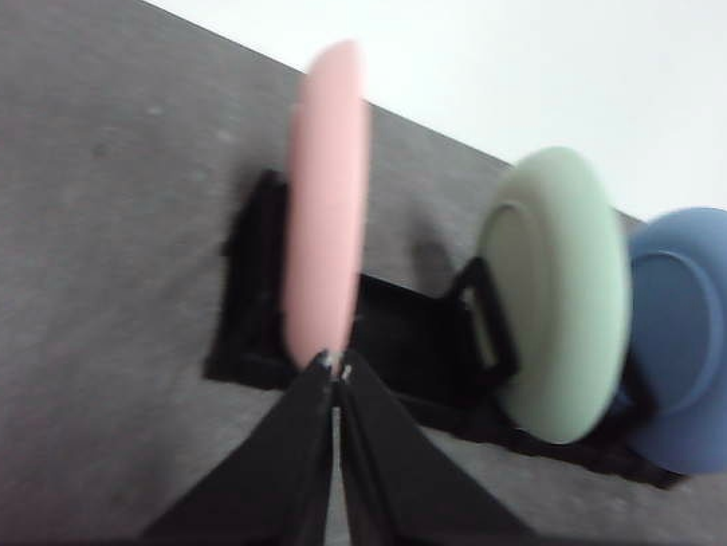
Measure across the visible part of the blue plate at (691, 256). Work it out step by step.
Physical span ≈ 18.8 cm
Edge pixels: (692, 209), (692, 472)
Apparent span = 472 − 209 = 263 px
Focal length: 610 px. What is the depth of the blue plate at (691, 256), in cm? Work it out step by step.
Distance from the camera = focal length × physical span / apparent span = 610 × 18.8 / 263 = 43.6 cm
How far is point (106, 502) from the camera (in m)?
0.294
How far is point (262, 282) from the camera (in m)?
0.339
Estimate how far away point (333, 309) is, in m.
0.276
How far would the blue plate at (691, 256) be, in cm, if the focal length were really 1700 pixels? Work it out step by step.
Distance from the camera = focal length × physical span / apparent span = 1700 × 18.8 / 263 = 121.5 cm
